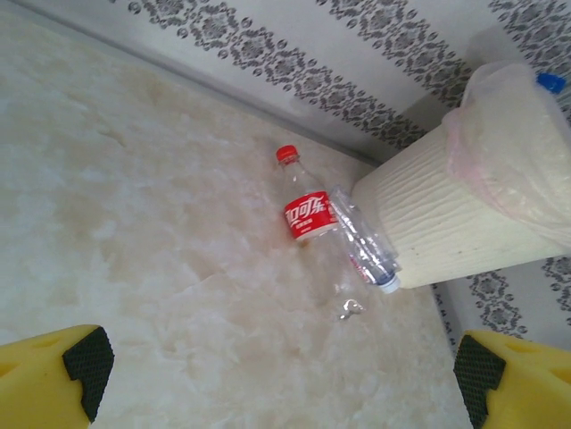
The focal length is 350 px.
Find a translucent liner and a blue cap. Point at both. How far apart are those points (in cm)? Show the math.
Translucent liner: at (508, 151), depth ~ 39.9 cm
Blue cap: at (550, 83), depth ~ 40.2 cm
Gap across the image ~ 9.5 cm
Depth gap = 40.2 - 39.9 = 0.3 cm
Straight-line distance = sqrt(gap across the image**2 + depth gap**2) = sqrt(9.5**2 + 0.3**2) = 9.5 cm
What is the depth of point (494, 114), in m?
0.409
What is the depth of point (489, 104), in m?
0.417
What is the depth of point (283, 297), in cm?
42.7
